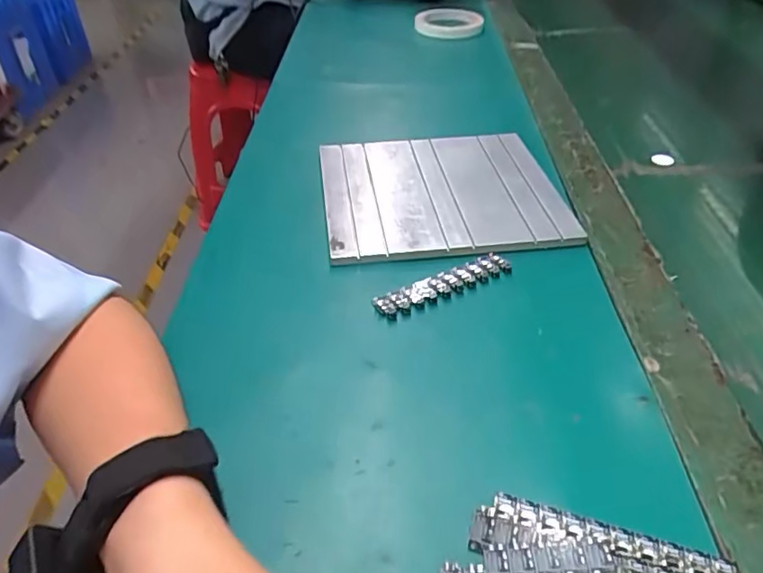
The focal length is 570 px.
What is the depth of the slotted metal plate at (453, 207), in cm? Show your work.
Opposite edges: (325, 224), (568, 205)
Actual size: about 21.3 cm
Size in pixels = sqrt((568 - 325)^2 + (224 - 205)^2) = 244 px
Distance = focal length * actual size / size in pixels = 570 * 21.3 / 244 = 49.8 cm
